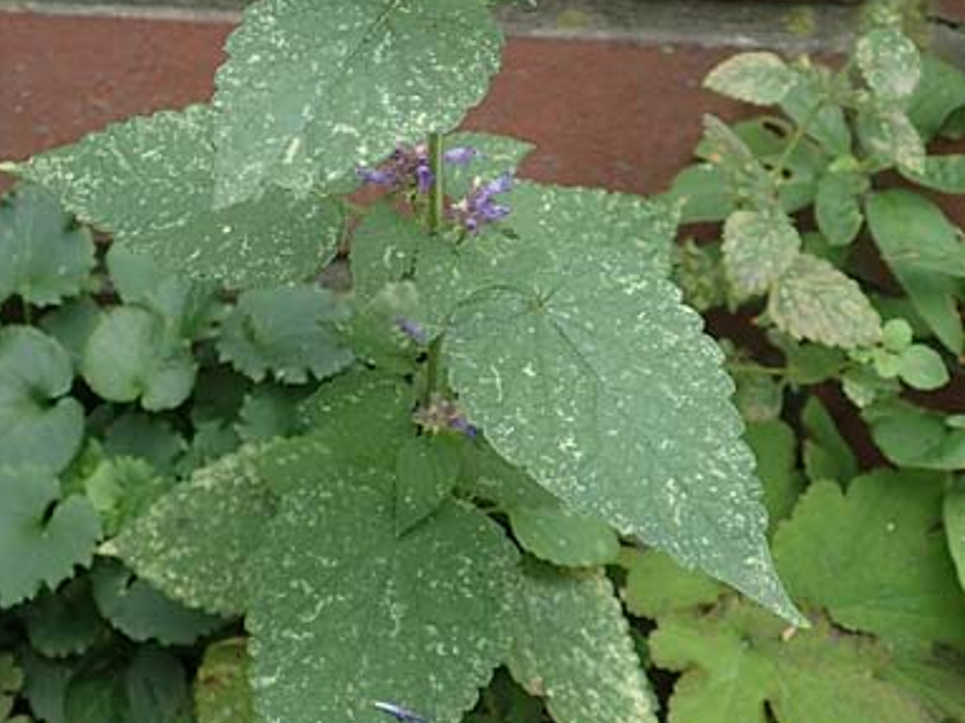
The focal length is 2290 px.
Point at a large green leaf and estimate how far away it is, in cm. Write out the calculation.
Location: (605, 379)
Edge pixels: (510, 217), (787, 615)
Size in pixels = √((787 − 510)² + (615 − 217)²) = 485 px
True size ≈ 8.3 cm
Depth = focal length × true size ÷ size in pixels = 2290 × 8.3 ÷ 485 = 39.2 cm
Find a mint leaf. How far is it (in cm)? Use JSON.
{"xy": [366, 641], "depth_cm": 43.4}
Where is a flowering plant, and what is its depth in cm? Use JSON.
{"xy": [454, 258], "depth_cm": 41.9}
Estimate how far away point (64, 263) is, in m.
0.597
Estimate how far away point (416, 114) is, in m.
0.363
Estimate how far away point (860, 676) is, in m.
0.510
